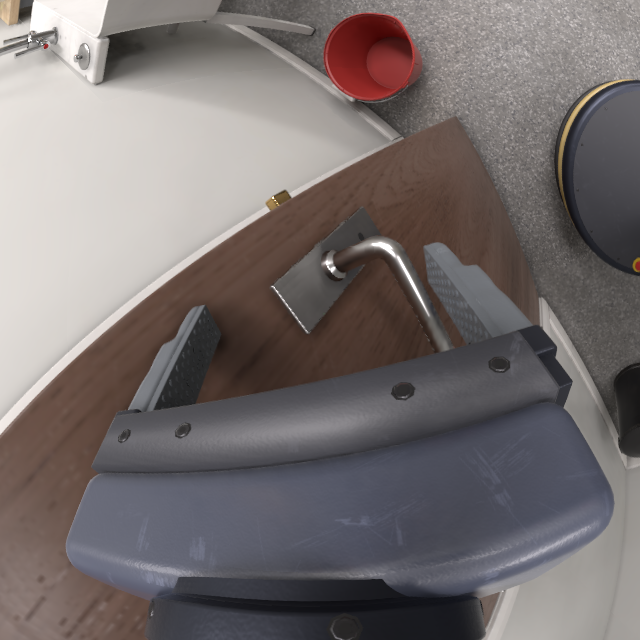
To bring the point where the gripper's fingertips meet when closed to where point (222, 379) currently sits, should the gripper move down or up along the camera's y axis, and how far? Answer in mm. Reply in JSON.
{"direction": "down", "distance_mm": 47}

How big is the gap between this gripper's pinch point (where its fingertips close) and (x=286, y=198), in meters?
0.135

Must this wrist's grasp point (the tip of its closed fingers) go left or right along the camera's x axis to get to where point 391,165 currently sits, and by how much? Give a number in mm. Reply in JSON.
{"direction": "right", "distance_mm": 96}

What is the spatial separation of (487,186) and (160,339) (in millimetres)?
1009

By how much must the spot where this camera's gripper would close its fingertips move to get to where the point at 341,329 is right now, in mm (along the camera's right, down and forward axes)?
(19, 21, 90)

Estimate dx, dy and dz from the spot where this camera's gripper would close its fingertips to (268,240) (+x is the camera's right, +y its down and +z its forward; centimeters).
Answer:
(-3.3, -4.1, 5.9)

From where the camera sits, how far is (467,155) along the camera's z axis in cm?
76.6

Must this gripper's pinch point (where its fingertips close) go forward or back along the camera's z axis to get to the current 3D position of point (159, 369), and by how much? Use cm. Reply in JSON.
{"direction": "back", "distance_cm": 3.8}

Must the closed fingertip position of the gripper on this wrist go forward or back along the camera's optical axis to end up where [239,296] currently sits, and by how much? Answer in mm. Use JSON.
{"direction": "forward", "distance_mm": 35}

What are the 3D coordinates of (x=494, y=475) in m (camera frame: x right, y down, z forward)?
(0.026, 0.023, 0.040)

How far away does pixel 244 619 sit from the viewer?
2.5 cm

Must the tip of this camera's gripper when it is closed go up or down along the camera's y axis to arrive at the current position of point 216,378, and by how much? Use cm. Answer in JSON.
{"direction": "down", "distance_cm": 4.6}

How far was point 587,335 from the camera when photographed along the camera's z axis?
1068 millimetres

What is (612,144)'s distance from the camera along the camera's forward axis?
19.43 inches

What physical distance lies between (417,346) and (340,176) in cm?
18.7

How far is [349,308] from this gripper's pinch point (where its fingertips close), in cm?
10.5

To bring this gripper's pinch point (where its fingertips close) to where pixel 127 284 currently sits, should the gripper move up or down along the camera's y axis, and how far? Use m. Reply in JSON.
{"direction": "up", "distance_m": 0.031}

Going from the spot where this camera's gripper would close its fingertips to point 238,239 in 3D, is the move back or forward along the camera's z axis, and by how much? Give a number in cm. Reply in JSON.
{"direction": "forward", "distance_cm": 4.2}

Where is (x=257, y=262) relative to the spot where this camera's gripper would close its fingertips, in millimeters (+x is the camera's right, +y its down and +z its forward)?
(-38, -24, 49)

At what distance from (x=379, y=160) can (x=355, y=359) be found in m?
0.257
